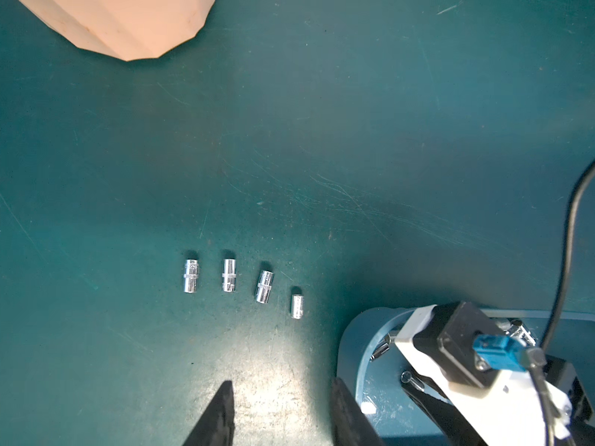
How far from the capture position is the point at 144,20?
0.169 meters

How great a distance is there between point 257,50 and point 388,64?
4.98 inches

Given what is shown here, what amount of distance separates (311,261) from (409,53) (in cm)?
21.6

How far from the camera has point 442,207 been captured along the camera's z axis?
26.0 centimetres

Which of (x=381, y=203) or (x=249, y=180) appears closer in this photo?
(x=249, y=180)

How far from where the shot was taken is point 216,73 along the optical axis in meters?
0.217

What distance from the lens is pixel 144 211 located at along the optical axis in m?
0.198

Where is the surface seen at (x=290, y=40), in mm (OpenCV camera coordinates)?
(-8, -155, 233)

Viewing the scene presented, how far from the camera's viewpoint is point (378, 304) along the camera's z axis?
0.239 m

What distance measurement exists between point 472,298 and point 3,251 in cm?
41.3

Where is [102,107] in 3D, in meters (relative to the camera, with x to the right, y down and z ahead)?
(-0.158, -0.087, 0.196)

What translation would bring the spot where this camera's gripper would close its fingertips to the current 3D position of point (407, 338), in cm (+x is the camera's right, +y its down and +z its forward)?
(7.2, 1.2, 6.1)

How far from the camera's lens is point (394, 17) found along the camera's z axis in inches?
10.17

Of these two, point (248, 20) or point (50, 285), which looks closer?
point (50, 285)

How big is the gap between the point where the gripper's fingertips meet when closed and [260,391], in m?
0.147

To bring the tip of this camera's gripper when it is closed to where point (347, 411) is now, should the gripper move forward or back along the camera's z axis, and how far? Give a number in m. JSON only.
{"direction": "back", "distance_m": 0.021}

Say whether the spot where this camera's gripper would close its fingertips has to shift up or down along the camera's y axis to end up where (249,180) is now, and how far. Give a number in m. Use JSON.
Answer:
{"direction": "up", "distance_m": 0.089}

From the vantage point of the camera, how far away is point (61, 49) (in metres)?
0.191

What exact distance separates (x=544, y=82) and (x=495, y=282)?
21.2 centimetres

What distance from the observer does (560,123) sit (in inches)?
11.70

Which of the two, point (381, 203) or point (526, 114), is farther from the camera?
point (526, 114)

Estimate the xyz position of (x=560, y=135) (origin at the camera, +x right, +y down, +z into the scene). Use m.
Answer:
(0.288, -0.090, 0.297)

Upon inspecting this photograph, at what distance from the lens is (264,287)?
0.207m

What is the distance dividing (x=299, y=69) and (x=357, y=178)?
0.353ft

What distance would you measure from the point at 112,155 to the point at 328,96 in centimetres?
19.2
